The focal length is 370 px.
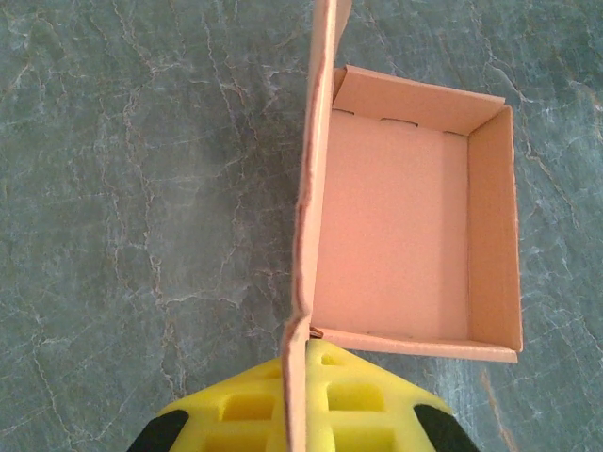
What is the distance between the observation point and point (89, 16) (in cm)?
23.7

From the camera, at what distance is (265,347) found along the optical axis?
204 mm

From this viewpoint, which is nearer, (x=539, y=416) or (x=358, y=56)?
(x=539, y=416)

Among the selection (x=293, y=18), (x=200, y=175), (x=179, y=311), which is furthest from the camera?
(x=293, y=18)

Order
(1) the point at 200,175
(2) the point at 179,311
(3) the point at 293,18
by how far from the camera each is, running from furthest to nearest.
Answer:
(3) the point at 293,18 > (1) the point at 200,175 > (2) the point at 179,311

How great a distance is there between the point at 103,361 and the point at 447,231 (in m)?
0.21

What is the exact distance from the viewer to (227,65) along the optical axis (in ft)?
0.80

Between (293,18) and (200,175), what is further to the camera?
(293,18)

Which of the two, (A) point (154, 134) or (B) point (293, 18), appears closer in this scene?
(A) point (154, 134)

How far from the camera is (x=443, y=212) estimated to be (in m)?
0.24

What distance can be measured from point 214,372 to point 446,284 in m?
0.14

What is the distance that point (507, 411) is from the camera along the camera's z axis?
0.710 feet

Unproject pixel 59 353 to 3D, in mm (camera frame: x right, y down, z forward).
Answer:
(-121, 65, 187)

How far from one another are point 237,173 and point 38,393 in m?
0.15

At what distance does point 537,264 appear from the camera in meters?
0.24

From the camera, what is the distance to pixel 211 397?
68 millimetres

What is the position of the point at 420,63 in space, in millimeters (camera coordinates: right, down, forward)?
(91, -120, 270)

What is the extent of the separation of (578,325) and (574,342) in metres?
0.01

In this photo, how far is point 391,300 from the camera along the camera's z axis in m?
0.22

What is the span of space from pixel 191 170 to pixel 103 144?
54 millimetres

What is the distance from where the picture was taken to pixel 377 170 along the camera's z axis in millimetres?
234

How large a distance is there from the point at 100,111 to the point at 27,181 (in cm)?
5.7

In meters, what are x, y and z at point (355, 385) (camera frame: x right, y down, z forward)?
(0.011, 0.030, 0.070)
